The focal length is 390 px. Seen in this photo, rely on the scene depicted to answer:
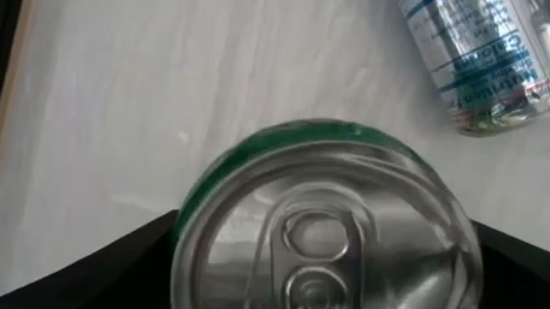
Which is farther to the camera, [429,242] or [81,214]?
[81,214]

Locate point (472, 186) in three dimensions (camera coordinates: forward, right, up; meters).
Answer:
(0.179, 0.091, -0.015)

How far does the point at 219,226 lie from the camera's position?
72 mm

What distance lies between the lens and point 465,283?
0.237 feet

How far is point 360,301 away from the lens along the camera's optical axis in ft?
0.23

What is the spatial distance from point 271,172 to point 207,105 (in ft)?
0.40

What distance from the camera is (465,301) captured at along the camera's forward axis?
0.238ft

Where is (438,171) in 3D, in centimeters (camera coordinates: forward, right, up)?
(18.1, 7.6, -0.8)

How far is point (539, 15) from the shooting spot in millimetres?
132

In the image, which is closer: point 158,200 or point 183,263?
point 183,263

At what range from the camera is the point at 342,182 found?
7.1 cm

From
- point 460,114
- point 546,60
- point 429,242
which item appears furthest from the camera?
point 460,114

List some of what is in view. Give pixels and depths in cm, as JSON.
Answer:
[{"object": "tilted green can", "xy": [325, 262], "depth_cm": 7.1}]

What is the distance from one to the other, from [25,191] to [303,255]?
0.17 metres

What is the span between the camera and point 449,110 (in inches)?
6.38

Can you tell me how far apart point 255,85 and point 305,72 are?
2.4 cm

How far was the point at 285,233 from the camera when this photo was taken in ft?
0.23
